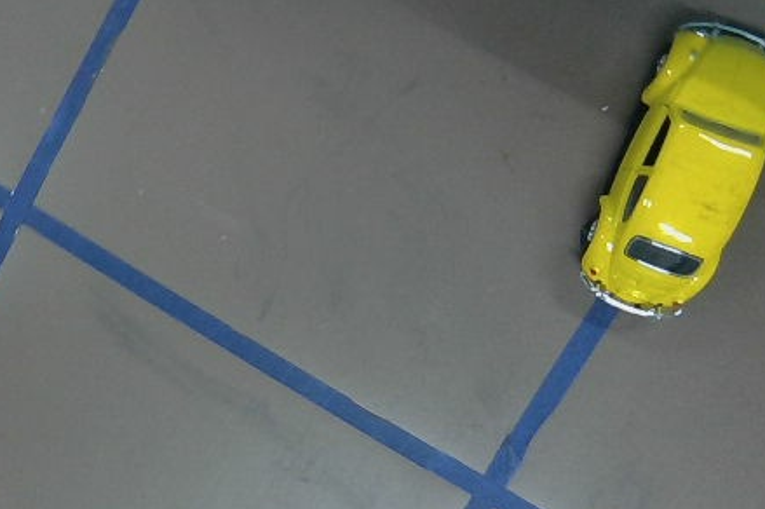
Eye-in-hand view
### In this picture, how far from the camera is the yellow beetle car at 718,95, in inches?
The yellow beetle car at 718,95 sits about 12 in away.

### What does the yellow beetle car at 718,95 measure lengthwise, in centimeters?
Around 12 cm long.

